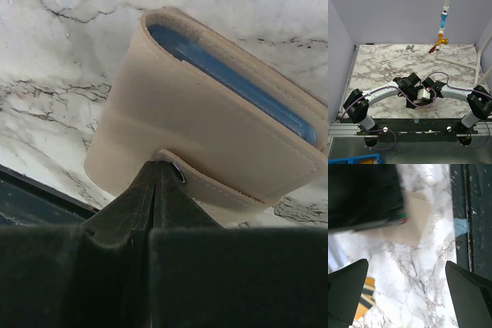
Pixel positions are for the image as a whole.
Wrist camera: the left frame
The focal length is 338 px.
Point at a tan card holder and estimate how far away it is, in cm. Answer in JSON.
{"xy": [205, 132], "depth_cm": 12.3}
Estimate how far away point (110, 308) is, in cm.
5.2
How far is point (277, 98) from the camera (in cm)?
11.1
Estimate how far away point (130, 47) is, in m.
0.118
